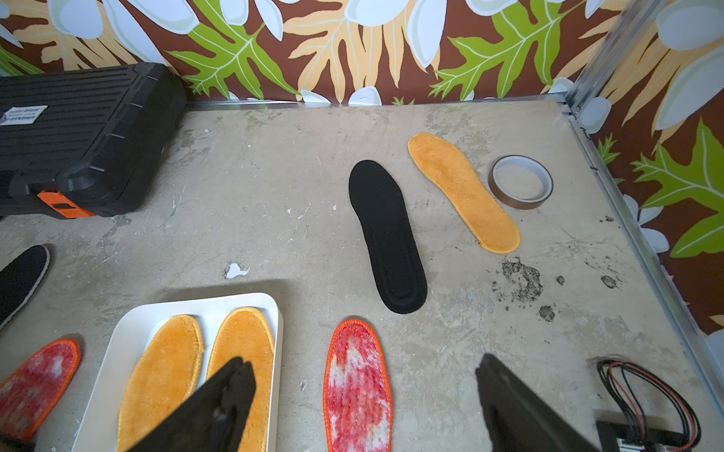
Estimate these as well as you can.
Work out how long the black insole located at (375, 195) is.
Around 9.3 in
